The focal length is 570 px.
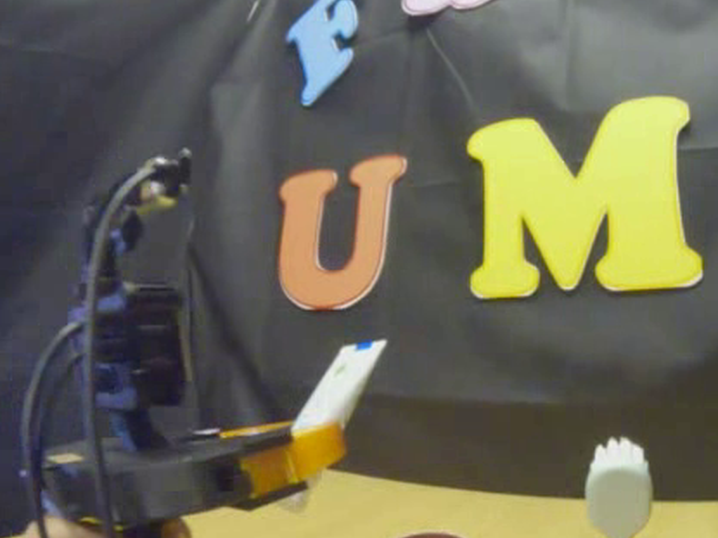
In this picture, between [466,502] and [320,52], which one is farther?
[320,52]

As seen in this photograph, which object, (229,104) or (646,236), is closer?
(646,236)

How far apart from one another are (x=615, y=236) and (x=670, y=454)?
36.0cm

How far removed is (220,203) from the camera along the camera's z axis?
4.427ft

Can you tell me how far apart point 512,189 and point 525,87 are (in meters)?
0.21

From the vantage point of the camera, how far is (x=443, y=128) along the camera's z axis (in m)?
0.97

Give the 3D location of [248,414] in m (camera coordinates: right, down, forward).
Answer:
(-0.271, 0.346, 1.206)

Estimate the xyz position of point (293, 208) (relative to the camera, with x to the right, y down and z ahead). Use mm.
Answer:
(-149, -143, 1204)

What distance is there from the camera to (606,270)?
27.78 inches

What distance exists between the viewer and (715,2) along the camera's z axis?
65.7cm

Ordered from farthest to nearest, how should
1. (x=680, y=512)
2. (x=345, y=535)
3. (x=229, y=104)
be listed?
(x=229, y=104), (x=345, y=535), (x=680, y=512)

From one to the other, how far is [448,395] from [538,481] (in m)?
0.21

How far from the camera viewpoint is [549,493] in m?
0.74

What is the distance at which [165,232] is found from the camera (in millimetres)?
1352

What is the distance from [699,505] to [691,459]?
7.7 centimetres

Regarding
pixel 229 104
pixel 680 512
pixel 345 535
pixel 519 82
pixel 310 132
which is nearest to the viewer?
pixel 680 512

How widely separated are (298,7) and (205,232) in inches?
28.97

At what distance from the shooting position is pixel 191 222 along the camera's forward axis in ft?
4.59

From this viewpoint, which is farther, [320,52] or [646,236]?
[320,52]

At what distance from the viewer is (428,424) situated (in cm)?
87.6

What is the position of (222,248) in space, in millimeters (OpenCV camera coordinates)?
(-336, -56, 1314)

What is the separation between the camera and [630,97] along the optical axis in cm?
72.6

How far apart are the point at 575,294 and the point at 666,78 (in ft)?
1.31
